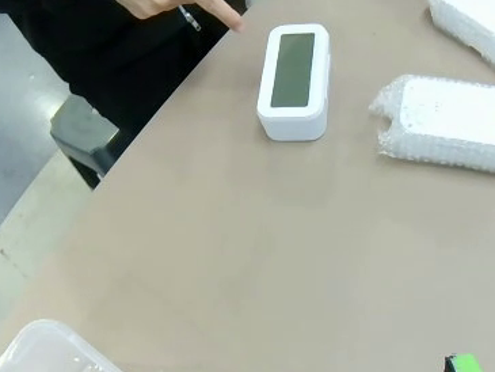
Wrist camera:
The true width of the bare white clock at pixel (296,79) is 73 millimeters.
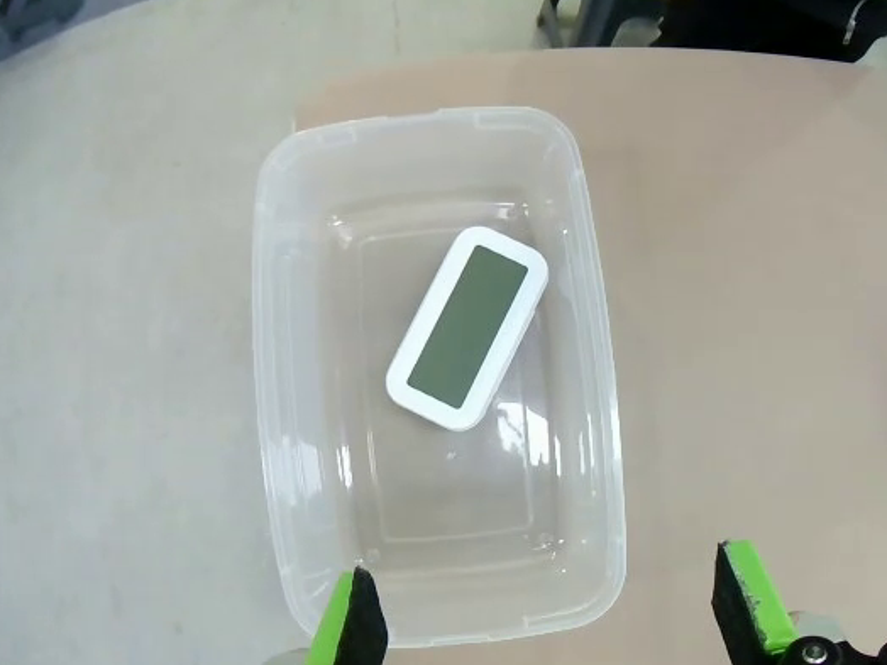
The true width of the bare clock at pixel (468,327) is 75 millimeters.
